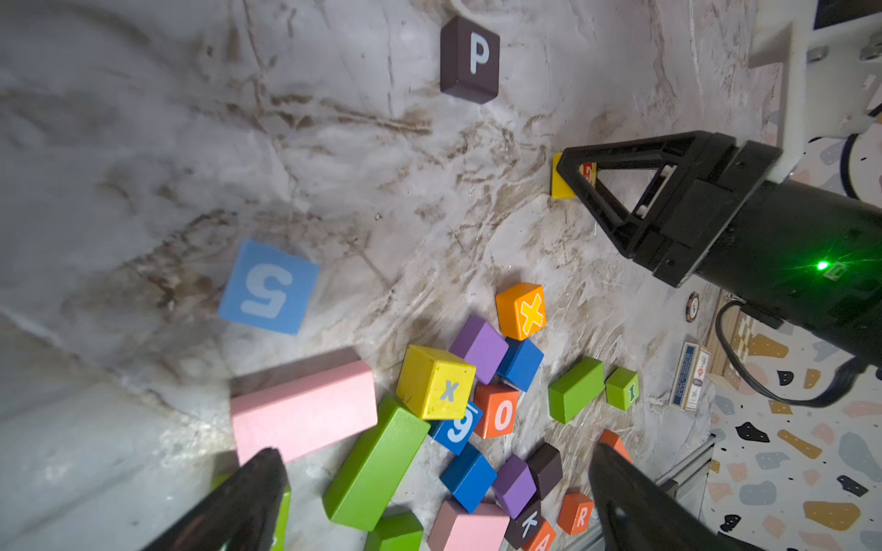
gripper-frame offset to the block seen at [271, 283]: Left 6.6 centimetres / up 3.2 centimetres / forward 4.8 centimetres
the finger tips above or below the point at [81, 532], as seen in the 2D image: Above
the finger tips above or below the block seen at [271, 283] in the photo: Below
